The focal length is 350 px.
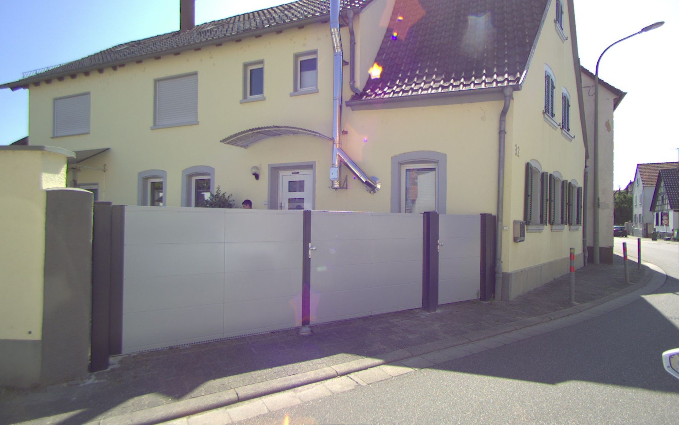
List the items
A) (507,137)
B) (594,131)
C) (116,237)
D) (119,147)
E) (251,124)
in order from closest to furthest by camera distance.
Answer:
(116,237) < (507,137) < (251,124) < (119,147) < (594,131)

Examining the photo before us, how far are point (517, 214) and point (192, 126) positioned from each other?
8350mm

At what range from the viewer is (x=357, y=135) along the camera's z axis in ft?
25.9

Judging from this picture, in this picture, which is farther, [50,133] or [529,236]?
[50,133]

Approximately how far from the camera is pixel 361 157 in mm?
7706

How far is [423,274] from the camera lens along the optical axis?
5804mm

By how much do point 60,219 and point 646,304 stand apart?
8748mm

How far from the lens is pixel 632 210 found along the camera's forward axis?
51152mm

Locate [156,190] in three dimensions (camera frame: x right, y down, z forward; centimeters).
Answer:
(-615, -79, 1154)

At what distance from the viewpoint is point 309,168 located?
8.37 m

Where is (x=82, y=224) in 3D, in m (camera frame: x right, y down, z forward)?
(-2.45, 0.09, 3.28)

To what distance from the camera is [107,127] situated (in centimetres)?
1066

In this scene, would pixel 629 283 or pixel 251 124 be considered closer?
pixel 251 124

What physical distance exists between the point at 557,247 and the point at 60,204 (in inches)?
436

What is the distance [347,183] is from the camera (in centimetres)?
787

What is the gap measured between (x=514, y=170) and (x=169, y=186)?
871cm

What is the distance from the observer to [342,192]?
788cm

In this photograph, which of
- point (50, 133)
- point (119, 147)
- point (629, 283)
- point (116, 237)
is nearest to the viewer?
point (116, 237)

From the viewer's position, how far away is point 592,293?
7.10m

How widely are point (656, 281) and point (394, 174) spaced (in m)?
7.38

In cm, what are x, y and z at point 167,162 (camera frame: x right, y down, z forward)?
(-493, -141, 981)

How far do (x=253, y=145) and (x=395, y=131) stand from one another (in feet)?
11.9
